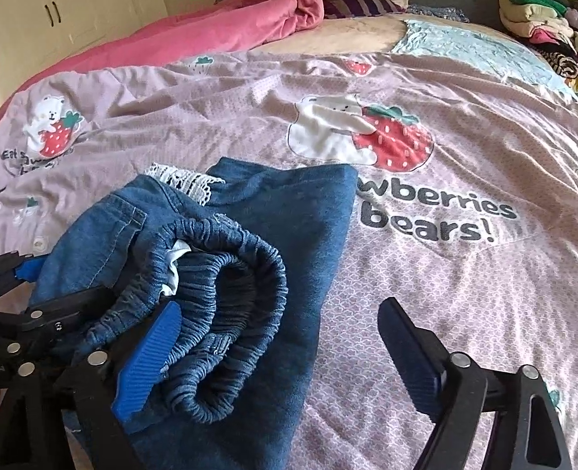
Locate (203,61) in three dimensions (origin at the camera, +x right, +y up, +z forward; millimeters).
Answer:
(-167, 344, 458)

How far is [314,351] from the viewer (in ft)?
0.364

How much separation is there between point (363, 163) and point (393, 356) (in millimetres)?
163

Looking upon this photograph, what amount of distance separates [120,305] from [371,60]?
52.3cm

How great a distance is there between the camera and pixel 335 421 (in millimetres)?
105

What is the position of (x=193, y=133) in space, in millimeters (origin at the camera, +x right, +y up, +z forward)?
(-106, 113, 285)

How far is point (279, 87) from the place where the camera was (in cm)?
33.1

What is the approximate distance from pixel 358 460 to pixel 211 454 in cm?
6.3

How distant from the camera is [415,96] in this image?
0.275m

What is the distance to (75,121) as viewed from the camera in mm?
390

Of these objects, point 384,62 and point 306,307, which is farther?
point 384,62

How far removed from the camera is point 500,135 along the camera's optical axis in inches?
8.27

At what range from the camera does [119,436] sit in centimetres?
4.0

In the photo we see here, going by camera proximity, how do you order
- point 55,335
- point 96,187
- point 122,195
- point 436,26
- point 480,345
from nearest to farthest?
point 55,335 → point 480,345 → point 122,195 → point 96,187 → point 436,26

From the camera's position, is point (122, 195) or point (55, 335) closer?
point (55, 335)

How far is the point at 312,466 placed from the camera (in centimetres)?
9.1

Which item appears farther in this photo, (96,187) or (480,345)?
(96,187)

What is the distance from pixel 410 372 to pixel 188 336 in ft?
0.278

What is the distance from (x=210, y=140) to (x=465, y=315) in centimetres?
27.1

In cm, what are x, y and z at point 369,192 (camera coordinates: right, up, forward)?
(5.9, 3.1, 19.4)

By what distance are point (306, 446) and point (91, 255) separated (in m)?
0.155

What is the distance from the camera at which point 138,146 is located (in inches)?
11.64

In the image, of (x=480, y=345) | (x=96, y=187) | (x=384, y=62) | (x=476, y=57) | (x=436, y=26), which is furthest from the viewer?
(x=436, y=26)
